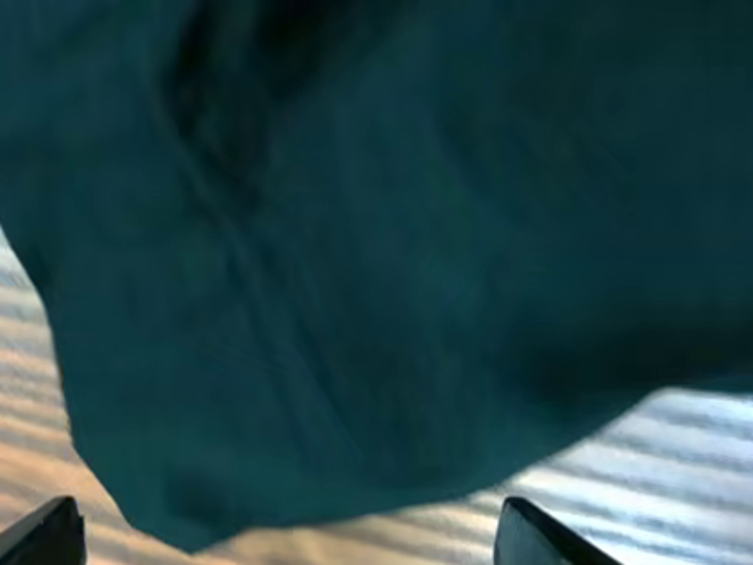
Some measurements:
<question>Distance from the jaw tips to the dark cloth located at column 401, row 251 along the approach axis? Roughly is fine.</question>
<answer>Approx. 0.05 m.</answer>
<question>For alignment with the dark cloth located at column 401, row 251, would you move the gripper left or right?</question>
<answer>Right.</answer>
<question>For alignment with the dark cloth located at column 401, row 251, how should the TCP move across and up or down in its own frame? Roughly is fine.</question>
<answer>0.02 m to the right, 0.03 m up.</answer>
